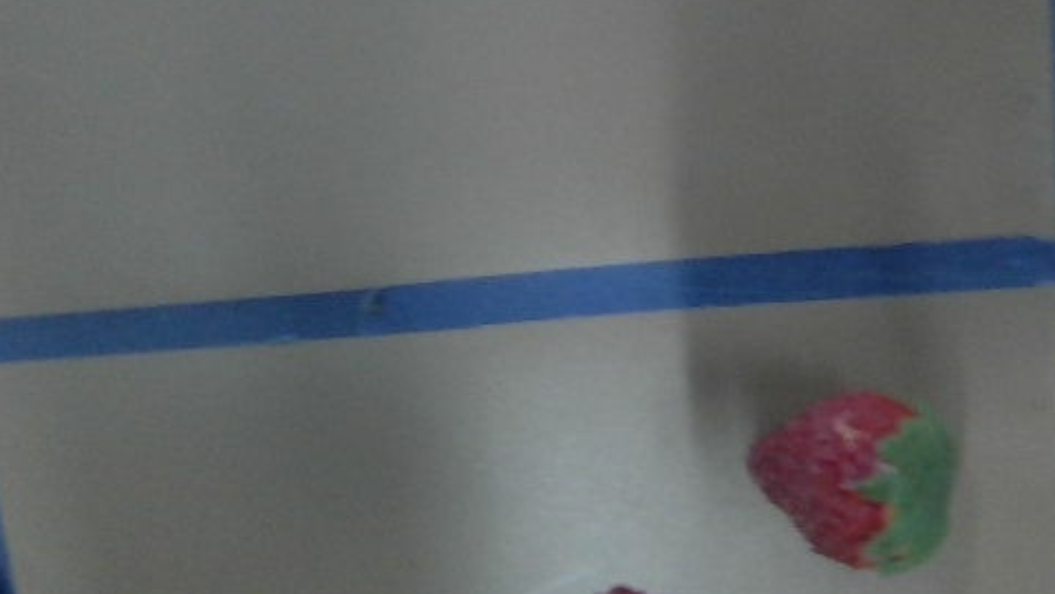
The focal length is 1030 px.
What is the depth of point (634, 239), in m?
0.201
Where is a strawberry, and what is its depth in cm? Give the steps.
Position in the image: (861, 467)
Edges: (817, 404), (921, 561)
Apparent size = sqrt((921 - 817)^2 + (561 - 404)^2) = 188 px
Physical size: about 3.2 cm
Distance from the camera = focal length * physical size / apparent size = 1030 * 3.2 / 188 = 17.5 cm
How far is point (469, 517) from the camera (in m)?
0.215
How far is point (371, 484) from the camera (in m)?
0.217
